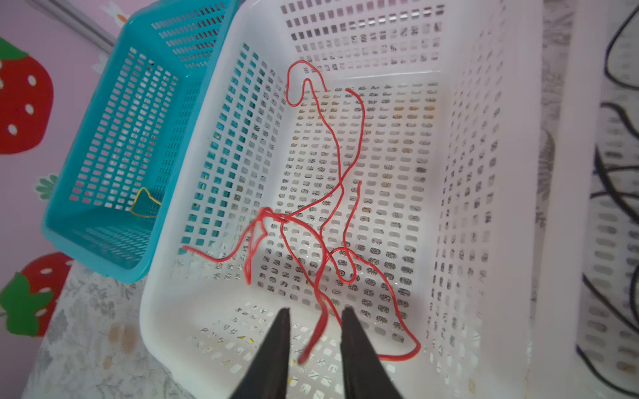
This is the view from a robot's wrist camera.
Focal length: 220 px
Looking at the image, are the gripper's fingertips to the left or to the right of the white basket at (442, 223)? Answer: left
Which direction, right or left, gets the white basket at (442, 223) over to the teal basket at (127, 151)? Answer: left
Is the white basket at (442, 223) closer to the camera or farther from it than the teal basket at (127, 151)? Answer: closer
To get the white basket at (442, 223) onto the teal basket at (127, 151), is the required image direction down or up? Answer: up
